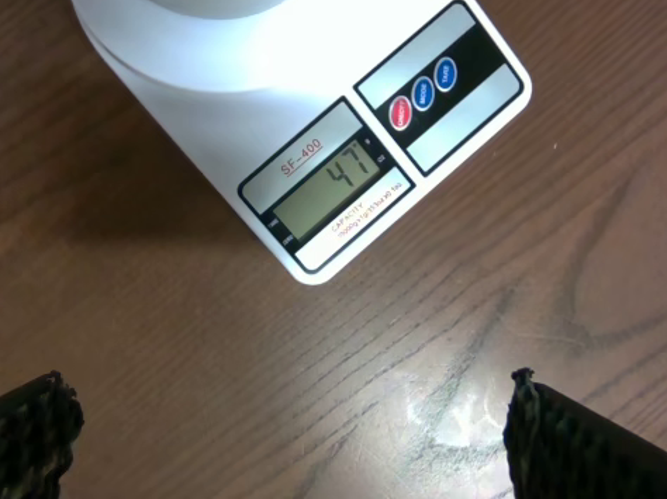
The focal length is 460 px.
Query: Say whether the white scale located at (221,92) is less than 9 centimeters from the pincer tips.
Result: No
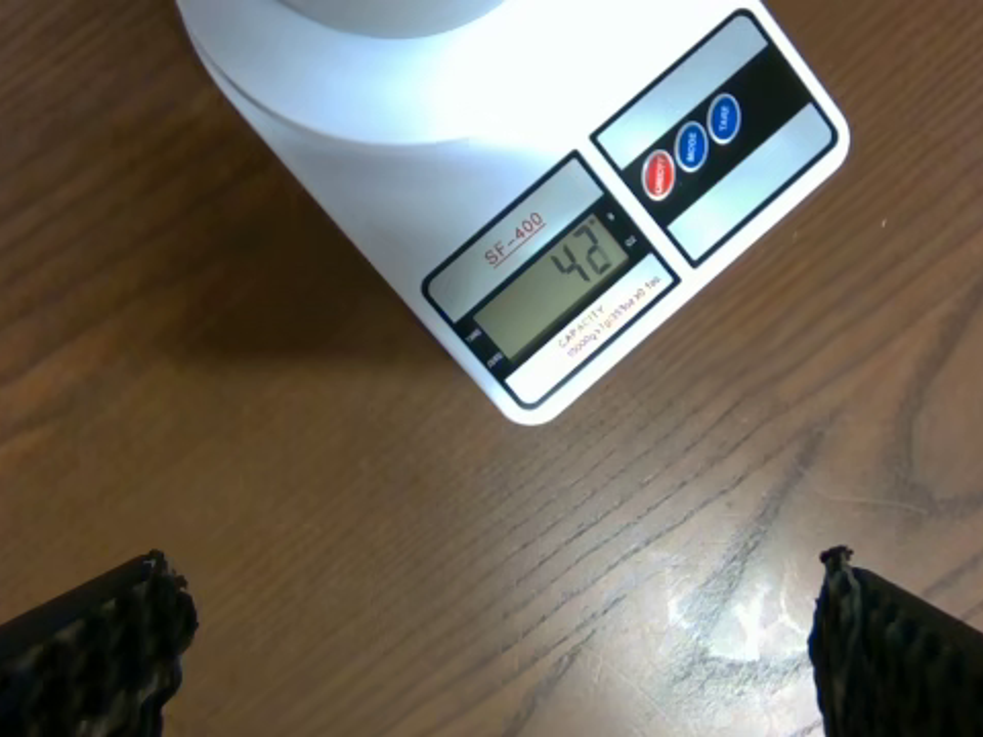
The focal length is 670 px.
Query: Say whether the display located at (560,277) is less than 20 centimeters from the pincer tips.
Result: Yes
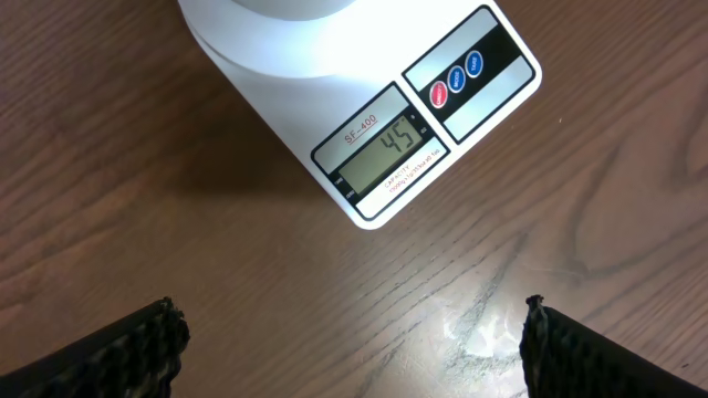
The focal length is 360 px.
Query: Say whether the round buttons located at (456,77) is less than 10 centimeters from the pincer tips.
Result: No
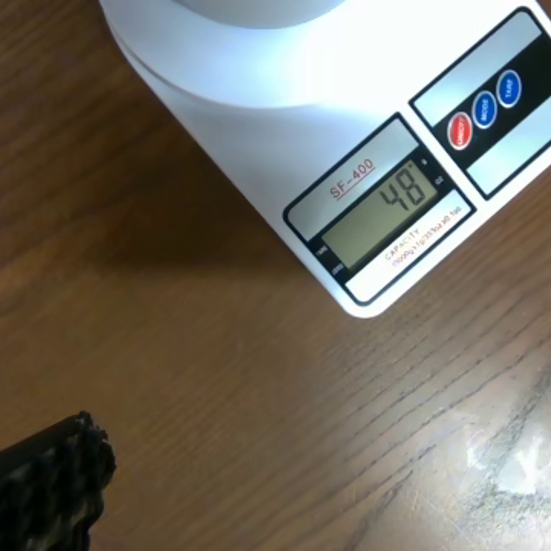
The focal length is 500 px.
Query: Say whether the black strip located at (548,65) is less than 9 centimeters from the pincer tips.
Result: No
